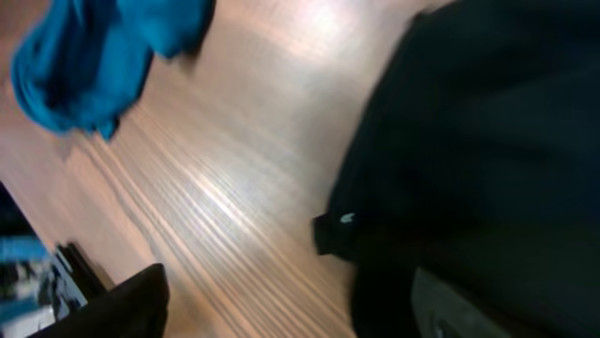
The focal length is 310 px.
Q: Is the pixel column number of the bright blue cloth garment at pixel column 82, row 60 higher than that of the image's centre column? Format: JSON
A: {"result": "no"}
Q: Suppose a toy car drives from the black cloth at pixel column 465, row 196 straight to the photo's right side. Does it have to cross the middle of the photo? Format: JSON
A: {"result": "no"}
